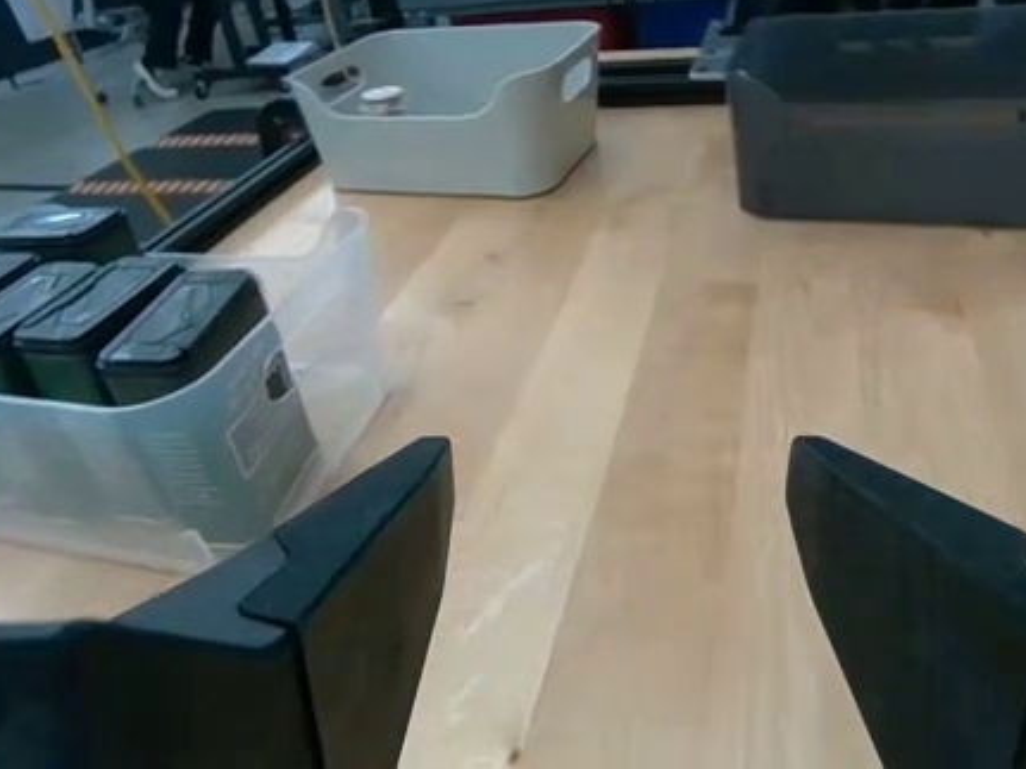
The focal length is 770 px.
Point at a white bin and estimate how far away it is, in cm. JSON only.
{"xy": [489, 134], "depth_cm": 48.1}
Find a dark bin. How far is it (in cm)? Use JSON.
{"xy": [924, 115], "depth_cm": 37.8}
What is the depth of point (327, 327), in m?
0.30
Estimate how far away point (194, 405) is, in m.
0.23
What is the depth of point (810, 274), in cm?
39.0
